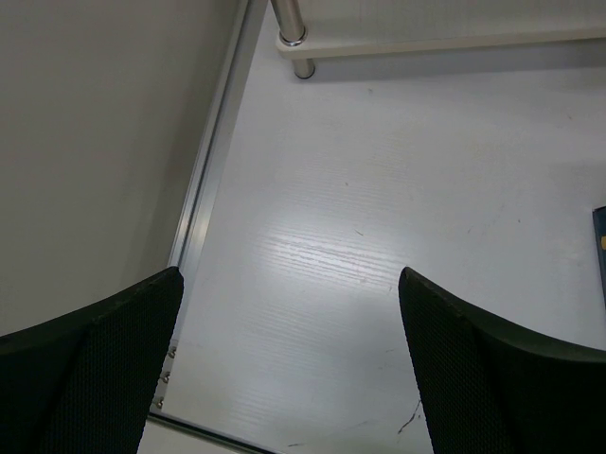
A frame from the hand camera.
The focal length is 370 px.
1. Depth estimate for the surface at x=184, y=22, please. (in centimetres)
43.9 cm
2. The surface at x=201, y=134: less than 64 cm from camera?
Yes
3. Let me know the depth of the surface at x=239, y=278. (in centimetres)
43.3 cm
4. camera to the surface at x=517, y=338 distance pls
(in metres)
0.076 m
